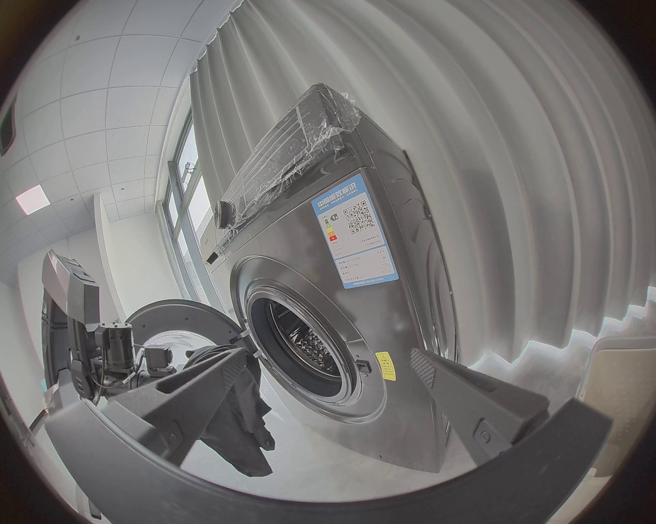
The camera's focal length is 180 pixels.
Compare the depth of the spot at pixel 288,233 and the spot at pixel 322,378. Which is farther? the spot at pixel 322,378
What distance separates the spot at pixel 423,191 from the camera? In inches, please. about 18.4 inches
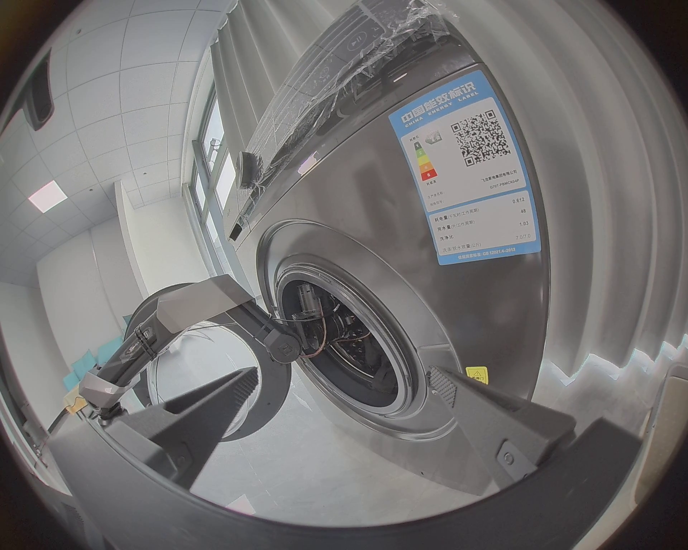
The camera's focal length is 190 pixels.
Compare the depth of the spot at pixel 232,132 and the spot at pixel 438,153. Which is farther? the spot at pixel 232,132
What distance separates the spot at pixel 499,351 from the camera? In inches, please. about 4.3 inches
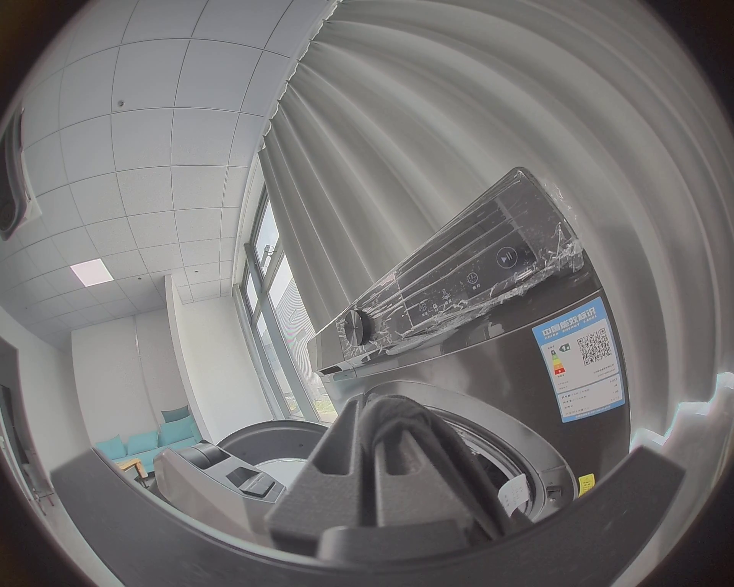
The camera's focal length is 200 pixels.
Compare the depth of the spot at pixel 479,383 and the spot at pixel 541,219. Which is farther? the spot at pixel 479,383
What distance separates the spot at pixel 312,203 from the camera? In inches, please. about 42.2 inches
